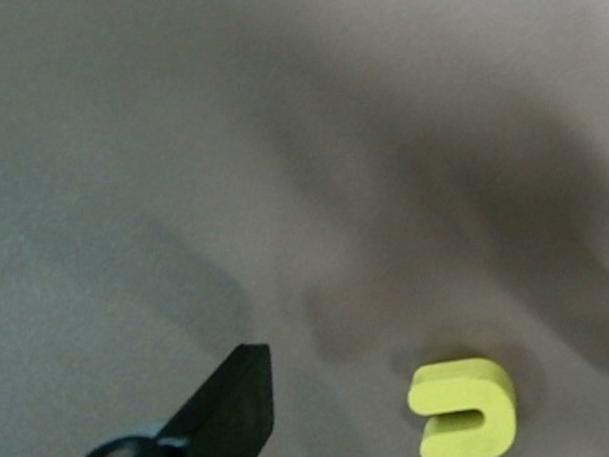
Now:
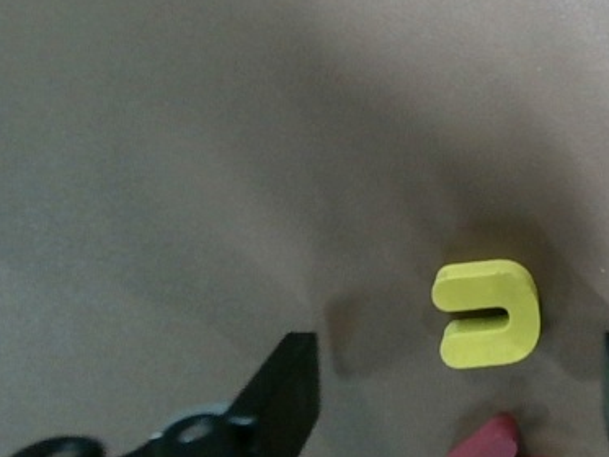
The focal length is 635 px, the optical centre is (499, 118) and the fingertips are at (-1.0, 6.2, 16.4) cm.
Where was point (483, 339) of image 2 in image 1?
[460, 440]
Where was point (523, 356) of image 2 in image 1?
[500, 453]
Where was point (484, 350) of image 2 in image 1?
[461, 449]
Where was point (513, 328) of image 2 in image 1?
[489, 428]
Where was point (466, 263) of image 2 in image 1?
[441, 363]
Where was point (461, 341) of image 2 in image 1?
[439, 442]
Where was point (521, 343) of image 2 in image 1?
[498, 441]
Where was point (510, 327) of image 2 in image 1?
[486, 426]
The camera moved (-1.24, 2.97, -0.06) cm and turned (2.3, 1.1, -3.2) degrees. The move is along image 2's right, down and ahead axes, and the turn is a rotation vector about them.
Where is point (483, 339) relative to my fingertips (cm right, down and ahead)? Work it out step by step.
Match in image 1: (460, 440)
Lens distortion: small
Without the rotation = (460, 440) rotated by (-2.3, -1.1, 3.2) degrees = (428, 470)
Shift in y = 470 − 339 = 131 px
Pixels from centre = 470 − 118 = 352 px
Depth = (focal length × move down − pixels from centre × move ahead) / shift = (635 × 2.97 − 352 × (-0.06)) / 131 = (1885.95 − (-21.12)) / 131 = 1907.07 / 131 = 14.6 cm
Right of the camera = (x − centre x) × depth / focal length = (483 − 499) × 14.6 / 635 = -0.4 cm
Down from the camera = (y − centre y) × depth / focal length = (339 − 118) × 14.6 / 635 = 5.1 cm
From the fingertips = (right, down, depth) − fingertips = (-0.4, 5.1, 14.6) − (-1.0, 6.2, 16.4) = (0.6, -1.1, -1.8) cm
Between the fingers? maybe
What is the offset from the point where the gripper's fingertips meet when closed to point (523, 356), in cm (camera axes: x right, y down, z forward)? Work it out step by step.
Match in image 1: (500, 453)
Lens distortion: small
Without the rotation = (500, 453) rotated by (-2.3, -1.1, 3.2) degrees = (468, 486)
Shift in y = 486 − 356 = 130 px
Pixels from centre = 486 − 118 = 368 px
Depth = (focal length × move down − pixels from centre × move ahead) / shift = (635 × 2.97 − 368 × (-0.06)) / 130 = (1885.95 − (-22.08)) / 130 = 1908.03 / 130 = 14.7 cm
Right of the camera = (x − centre x) × depth / focal length = (523 − 499) × 14.7 / 635 = 0.6 cm
Down from the camera = (y − centre y) × depth / focal length = (356 − 118) × 14.7 / 635 = 5.5 cm
From the fingertips = (right, down, depth) − fingertips = (0.6, 5.5, 14.7) − (-1.0, 6.2, 16.4) = (1.6, -0.7, -1.7) cm
Between the fingers? yes
